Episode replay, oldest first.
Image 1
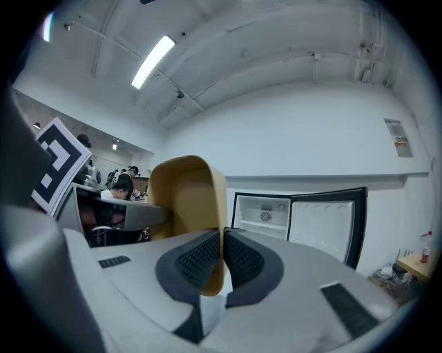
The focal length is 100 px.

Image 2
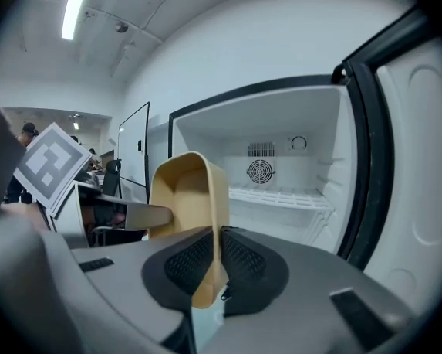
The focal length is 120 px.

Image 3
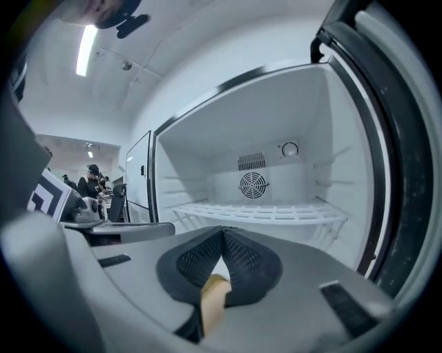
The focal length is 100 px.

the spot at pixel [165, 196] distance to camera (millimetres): 251
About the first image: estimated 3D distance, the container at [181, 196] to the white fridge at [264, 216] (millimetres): 844
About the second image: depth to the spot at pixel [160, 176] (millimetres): 156
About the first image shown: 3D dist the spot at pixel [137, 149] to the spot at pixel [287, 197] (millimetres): 3763
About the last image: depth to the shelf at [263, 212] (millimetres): 183
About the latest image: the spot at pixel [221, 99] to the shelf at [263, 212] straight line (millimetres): 208
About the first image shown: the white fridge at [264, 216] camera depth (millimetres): 814
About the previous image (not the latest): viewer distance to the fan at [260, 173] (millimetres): 379
